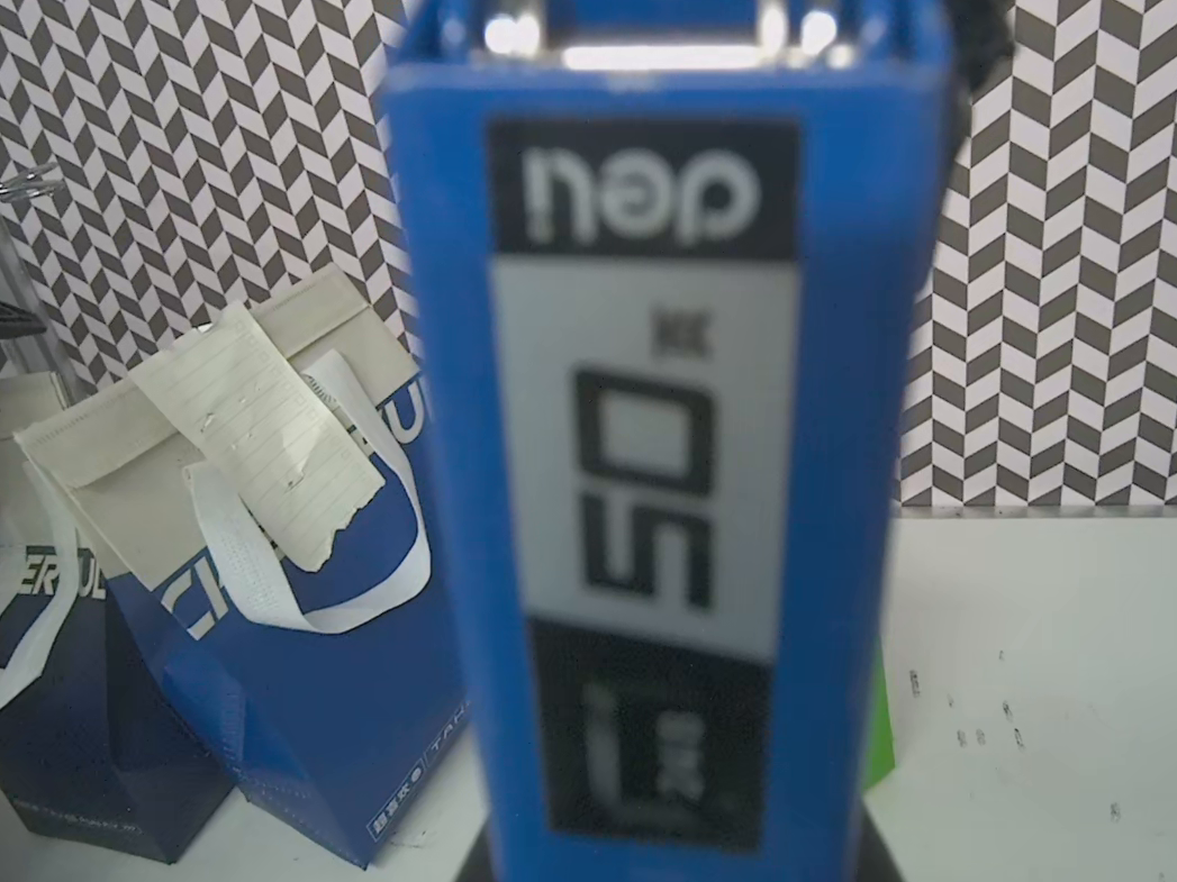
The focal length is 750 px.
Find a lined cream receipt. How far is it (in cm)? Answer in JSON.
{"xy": [227, 389], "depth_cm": 41.8}
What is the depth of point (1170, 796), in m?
0.392
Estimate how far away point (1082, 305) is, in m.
0.522
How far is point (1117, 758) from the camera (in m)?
0.414
